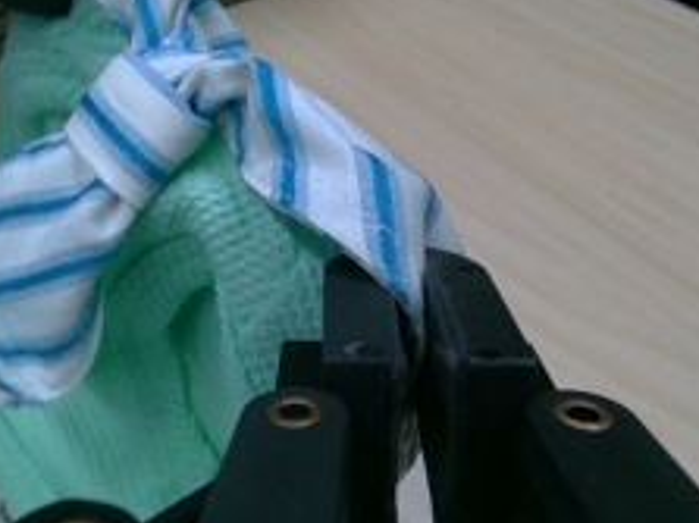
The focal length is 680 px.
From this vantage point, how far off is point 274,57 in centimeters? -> 34.9 centimetres.
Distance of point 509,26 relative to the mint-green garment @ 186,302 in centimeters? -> 31.8 centimetres.
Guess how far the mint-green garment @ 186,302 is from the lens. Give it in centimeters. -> 12.3 centimetres.
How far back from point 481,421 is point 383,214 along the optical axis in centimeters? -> 2.3 centimetres.
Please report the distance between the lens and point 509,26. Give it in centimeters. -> 38.2 centimetres.
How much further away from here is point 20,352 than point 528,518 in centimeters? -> 3.4 centimetres.
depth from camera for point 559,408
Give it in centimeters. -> 7.2 centimetres.
